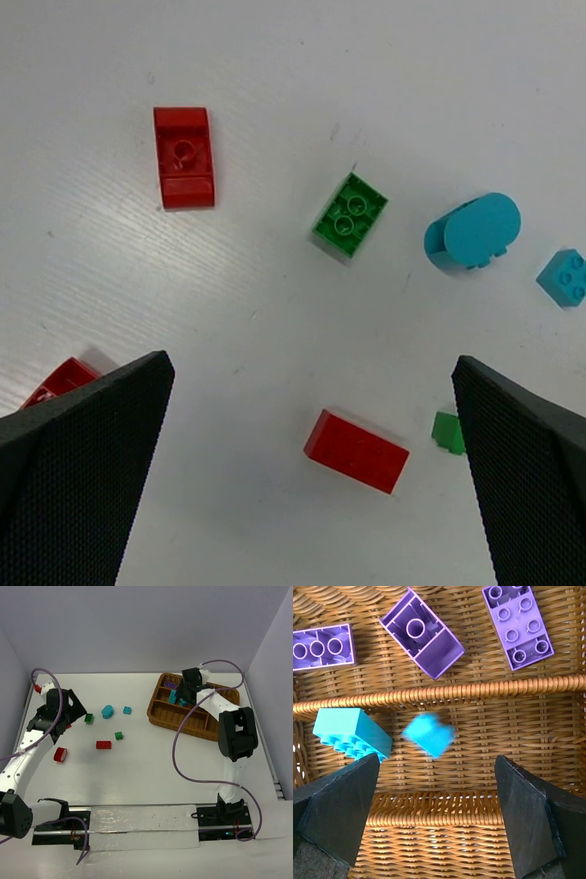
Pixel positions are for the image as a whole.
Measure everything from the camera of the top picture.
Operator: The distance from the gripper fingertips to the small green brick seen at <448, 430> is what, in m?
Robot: The gap between the jaw tips and the small green brick seen at <448, 430> is about 0.223 m.
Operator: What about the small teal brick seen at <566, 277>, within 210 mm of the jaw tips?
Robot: No.
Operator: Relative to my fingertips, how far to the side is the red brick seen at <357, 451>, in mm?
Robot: The lateral offset of the red brick seen at <357, 451> from the gripper fingertips is 23 mm to the right.
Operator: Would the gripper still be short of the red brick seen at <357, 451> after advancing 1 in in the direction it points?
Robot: Yes.
